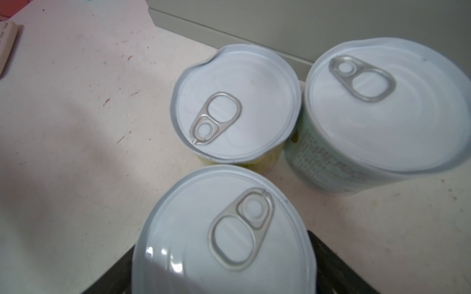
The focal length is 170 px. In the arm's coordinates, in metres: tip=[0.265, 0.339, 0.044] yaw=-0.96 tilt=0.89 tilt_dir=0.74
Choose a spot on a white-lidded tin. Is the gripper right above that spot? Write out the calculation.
White-lidded tin: at (224, 239)
Going straight down, the gripper lands at: (223, 240)
Gap right in the picture ≈ 0.004 m
Gap up in the picture ≈ 0.002 m
Picture right, in the arm's axes = (cos(yaw), sin(yaw)) = (cos(-0.96), sin(-0.96)) = (0.574, -0.819)
Picture up, in the arm's axes = (-sin(yaw), cos(yaw)) = (0.819, 0.574)
Move = gap right × picture right + gap up × picture up = 0.004 × (0.574, -0.819) + 0.002 × (0.819, 0.574) = (0.004, -0.002) m
Goal = tip + move = (0.265, 0.339) + (0.004, -0.002) = (0.269, 0.337) m
Length of the move = √(0.004² + (-0.002)²) = 0.004 m
Lined up (within 0.02 m)? 0.004 < 0.02, so yes
